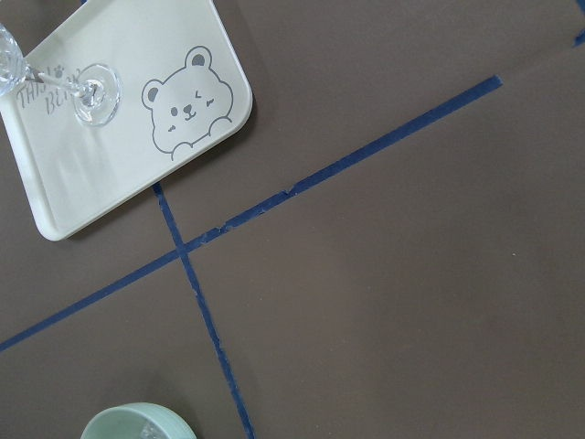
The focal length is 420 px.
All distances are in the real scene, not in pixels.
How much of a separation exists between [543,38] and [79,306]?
1.707 feet

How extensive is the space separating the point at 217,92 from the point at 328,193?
0.498ft

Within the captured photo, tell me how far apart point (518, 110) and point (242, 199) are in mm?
244

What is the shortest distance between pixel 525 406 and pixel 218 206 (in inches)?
12.09

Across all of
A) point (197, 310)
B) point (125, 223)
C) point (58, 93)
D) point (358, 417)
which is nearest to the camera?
point (358, 417)

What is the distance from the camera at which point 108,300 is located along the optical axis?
470 millimetres

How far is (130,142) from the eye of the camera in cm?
45.6

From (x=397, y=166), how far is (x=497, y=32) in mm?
125

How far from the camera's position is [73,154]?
488 millimetres

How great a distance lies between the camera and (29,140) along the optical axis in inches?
20.28

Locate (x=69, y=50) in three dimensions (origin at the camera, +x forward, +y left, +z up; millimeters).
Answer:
(490, 260, 195)

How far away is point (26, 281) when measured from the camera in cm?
52.0

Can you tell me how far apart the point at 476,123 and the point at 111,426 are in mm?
435

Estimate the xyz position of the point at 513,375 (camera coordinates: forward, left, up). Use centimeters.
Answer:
(31.8, -16.6, -11.9)

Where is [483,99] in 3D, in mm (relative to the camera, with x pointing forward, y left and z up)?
(326, -146, 92)

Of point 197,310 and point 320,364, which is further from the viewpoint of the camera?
point 197,310

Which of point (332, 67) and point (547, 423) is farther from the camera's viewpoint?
point (332, 67)

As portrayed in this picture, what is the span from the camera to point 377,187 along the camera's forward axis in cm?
35.7

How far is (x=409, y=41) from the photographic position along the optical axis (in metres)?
0.35

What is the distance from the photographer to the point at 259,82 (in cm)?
39.9

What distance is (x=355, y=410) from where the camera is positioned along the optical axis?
364 millimetres

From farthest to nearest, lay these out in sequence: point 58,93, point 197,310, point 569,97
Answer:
point 58,93, point 197,310, point 569,97

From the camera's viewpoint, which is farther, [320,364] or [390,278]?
[320,364]
